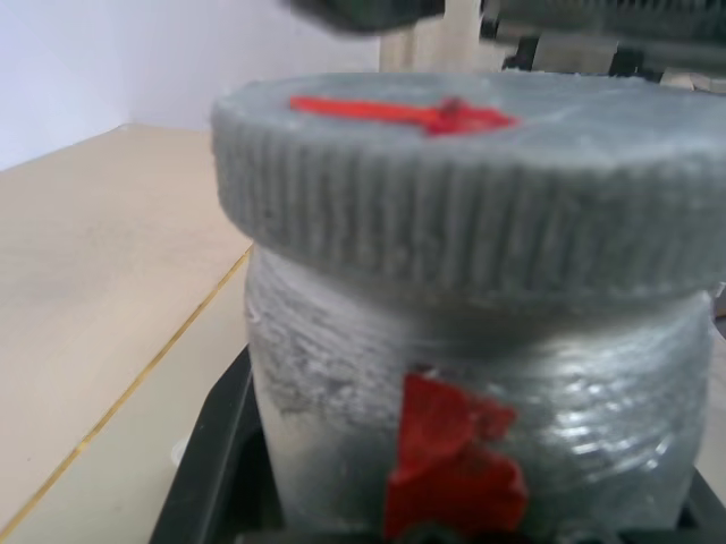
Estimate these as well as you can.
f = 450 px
[request] Guess how far point column 347, row 142 is from the lens. (in cm)
[reply] 5.1 centimetres
[request] Could you estimate how far point column 79, row 408 is from the camera? (in cm)
[reply] 24.8 centimetres
[request] Could you estimate how far point column 128, row 409 is from the camera? (in cm)
[reply] 24.9 centimetres
[request] Using depth, how far is point column 79, row 408 from point column 128, row 409? (in cm)
[reply] 2.7 centimetres
